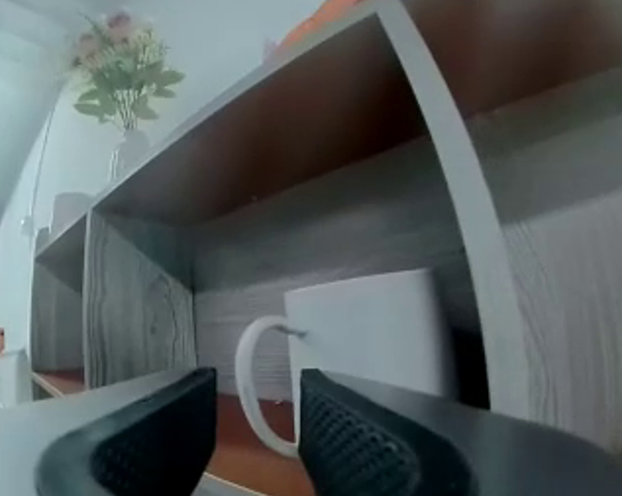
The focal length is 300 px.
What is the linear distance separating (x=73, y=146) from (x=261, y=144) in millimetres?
1036

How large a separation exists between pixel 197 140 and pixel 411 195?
165mm

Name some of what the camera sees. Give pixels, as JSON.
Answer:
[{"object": "cup", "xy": [369, 336]}]

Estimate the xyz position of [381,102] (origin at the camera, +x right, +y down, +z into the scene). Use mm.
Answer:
(47, -91, 176)

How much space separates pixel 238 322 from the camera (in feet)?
0.998

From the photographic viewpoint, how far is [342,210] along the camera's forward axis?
0.844ft

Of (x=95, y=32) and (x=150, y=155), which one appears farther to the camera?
(x=95, y=32)

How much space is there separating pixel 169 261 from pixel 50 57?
2.246m

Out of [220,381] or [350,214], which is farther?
[220,381]

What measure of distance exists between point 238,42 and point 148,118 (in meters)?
0.183

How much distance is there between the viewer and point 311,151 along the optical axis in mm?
225

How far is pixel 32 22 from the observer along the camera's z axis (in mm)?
1008

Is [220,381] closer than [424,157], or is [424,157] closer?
[424,157]

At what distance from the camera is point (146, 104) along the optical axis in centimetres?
36.6

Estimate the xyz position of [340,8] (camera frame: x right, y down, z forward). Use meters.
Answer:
(0.026, -0.166, 0.172)

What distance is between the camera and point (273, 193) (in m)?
0.292

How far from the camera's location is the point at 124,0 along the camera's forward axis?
820 millimetres

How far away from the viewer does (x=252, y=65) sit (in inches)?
13.56
